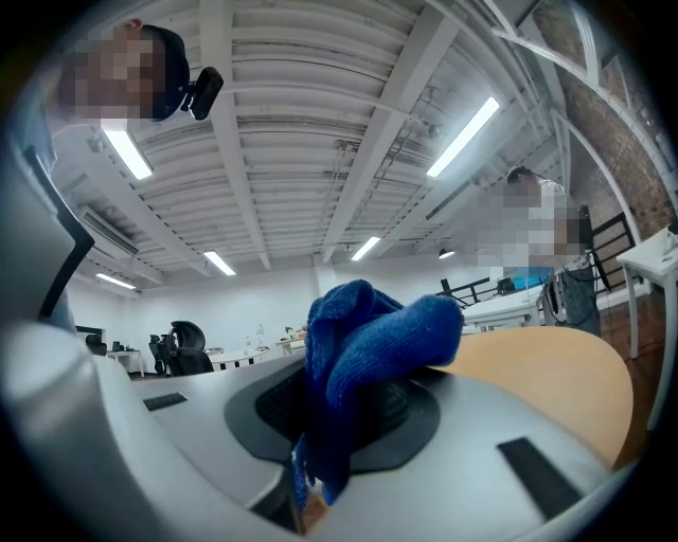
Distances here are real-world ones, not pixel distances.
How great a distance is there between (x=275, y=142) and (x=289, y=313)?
11.323ft

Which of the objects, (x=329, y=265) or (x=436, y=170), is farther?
(x=329, y=265)

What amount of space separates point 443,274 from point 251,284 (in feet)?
18.70

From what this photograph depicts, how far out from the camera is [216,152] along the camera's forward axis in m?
1.31

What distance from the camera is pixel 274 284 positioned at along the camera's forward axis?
12.677 ft

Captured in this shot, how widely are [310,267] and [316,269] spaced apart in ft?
0.73

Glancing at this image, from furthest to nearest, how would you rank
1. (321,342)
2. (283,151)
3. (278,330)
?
1. (278,330)
2. (283,151)
3. (321,342)

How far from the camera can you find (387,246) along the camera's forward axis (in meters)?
4.27

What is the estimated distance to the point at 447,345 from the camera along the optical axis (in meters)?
0.06

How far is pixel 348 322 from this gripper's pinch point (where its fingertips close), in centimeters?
3.4

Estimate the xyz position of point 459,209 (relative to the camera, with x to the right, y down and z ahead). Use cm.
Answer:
(274.0, -136.9, 301.4)

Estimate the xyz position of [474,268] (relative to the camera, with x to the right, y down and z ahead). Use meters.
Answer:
(3.931, -0.025, 3.843)

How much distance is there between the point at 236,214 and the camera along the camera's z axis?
2.32 meters

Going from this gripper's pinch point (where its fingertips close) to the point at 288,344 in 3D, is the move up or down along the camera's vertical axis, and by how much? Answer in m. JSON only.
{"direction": "down", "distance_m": 1.720}

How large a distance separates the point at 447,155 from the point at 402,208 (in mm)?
1817

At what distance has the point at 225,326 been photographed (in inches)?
127.94

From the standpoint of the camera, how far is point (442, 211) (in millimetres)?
2979

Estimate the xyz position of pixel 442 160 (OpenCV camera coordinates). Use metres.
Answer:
(1.186, -1.247, 1.436)

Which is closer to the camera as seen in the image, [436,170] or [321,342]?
[321,342]

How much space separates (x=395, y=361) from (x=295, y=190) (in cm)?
251.8

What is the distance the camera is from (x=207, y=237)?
8.522 feet

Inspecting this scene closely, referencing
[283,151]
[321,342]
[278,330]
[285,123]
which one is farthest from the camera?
[278,330]

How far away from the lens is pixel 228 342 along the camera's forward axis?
10.411 ft

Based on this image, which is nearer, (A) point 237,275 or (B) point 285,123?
(B) point 285,123

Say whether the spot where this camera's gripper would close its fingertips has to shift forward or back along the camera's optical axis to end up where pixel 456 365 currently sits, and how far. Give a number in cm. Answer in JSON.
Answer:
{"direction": "forward", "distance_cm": 41.0}

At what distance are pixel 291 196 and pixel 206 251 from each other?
5.481 ft

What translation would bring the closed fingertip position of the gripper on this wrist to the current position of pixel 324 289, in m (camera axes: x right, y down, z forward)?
(-0.336, 0.450, 3.814)
